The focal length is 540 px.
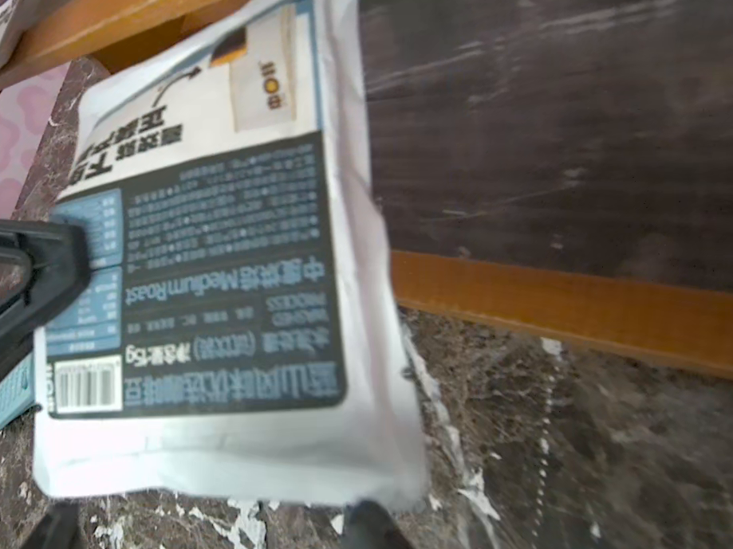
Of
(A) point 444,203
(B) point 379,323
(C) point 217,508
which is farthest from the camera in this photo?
(C) point 217,508

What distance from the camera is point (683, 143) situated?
0.709 ft

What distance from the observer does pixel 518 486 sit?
21.5 cm

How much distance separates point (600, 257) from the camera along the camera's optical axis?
0.721ft

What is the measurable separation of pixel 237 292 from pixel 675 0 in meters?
0.206

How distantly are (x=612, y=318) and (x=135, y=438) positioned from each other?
144mm

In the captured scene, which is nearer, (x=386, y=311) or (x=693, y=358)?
(x=386, y=311)

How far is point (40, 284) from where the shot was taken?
111mm

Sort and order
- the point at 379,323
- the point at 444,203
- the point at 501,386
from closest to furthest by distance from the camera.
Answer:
the point at 379,323
the point at 501,386
the point at 444,203

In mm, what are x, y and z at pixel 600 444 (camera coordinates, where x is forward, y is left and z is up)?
(206, -70, -50)

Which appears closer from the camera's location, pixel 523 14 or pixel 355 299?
pixel 355 299

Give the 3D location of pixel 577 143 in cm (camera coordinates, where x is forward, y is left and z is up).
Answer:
(23.5, -7.6, 4.8)

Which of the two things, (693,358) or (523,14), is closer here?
(693,358)

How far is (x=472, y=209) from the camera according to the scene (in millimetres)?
250

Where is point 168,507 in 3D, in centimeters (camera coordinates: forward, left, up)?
(29.9, 11.3, -12.6)

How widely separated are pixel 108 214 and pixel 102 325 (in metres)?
0.025

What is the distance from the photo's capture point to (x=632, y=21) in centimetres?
23.6

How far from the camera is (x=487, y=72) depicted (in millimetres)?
264

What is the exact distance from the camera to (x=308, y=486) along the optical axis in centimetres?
10.3

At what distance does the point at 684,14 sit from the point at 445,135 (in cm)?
8.9

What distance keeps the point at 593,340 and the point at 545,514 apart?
0.058 m

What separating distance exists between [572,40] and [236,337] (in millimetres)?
204

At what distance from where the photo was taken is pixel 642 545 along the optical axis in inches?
7.65
